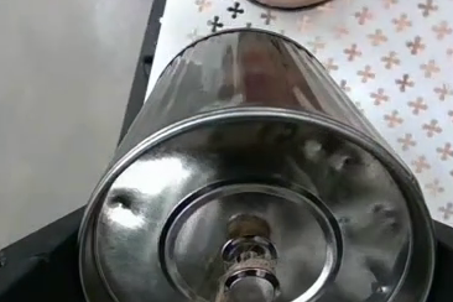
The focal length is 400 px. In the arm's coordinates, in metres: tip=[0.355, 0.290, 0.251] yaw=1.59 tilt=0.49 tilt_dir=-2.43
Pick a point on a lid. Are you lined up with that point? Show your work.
Lid: at (114, 214)
Spot straight below the gripper: (247, 232)
Gap right in the image: about -0.018 m
Gap up in the image: about 0.008 m
Image right, in the arm's axes = (cos(yaw), sin(yaw)) = (cos(1.59), sin(1.59)) = (-0.019, 1.000)
Image up, in the arm's axes = (-sin(yaw), cos(yaw)) = (-1.000, -0.019)
Move = gap right * image right + gap up * image up = -0.018 * (-0.019, 1.000) + 0.008 * (-1.000, -0.019) = (-0.008, -0.018) m
Goal = tip + move = (0.355, 0.290) + (-0.008, -0.018) = (0.347, 0.272) m
Length of the move = sqrt((-0.008)^2 + (-0.018)^2) = 0.01970 m
Lined up (within 0.02 m)? 0.01970 < 0.02, so yes
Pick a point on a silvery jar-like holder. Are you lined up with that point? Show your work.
Silvery jar-like holder: at (258, 147)
Spot straight below the gripper: (247, 232)
Gap right in the image: about 0.010 m
Gap up in the image: about 0.022 m
Image right, in the arm's axes = (cos(yaw), sin(yaw)) = (cos(1.59), sin(1.59)) = (-0.019, 1.000)
Image up, in the arm's axes = (-sin(yaw), cos(yaw)) = (-1.000, -0.019)
Move = gap right * image right + gap up * image up = 0.010 * (-0.019, 1.000) + 0.022 * (-1.000, -0.019) = (-0.022, 0.010) m
Goal = tip + move = (0.355, 0.290) + (-0.022, 0.010) = (0.333, 0.300) m
Length of the move = sqrt((-0.022)^2 + 0.010^2) = 0.024 m
Lined up (within 0.02 m)? 0.024 >= 0.02, so no
